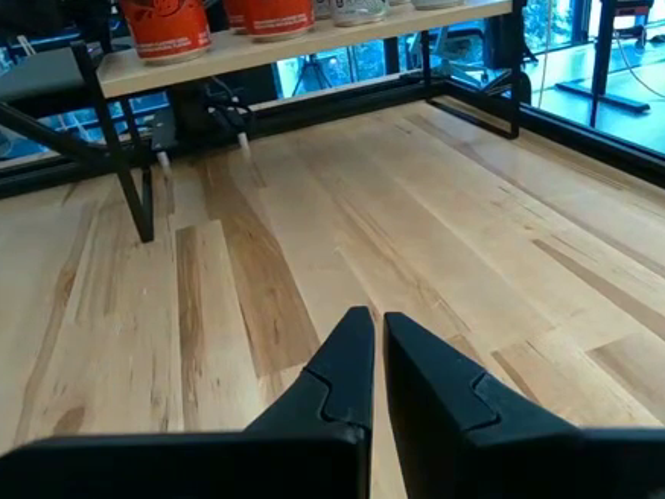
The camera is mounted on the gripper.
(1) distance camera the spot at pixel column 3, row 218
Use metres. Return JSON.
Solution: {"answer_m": 0.574}
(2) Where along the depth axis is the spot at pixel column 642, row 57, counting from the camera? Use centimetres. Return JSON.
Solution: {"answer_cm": 363.4}
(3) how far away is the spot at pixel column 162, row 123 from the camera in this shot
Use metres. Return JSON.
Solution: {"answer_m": 0.701}
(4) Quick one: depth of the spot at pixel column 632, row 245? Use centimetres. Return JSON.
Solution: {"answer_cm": 35.1}
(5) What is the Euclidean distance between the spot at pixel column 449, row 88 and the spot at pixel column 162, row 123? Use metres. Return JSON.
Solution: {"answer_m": 0.418}
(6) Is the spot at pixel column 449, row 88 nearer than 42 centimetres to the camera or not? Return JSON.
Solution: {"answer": false}
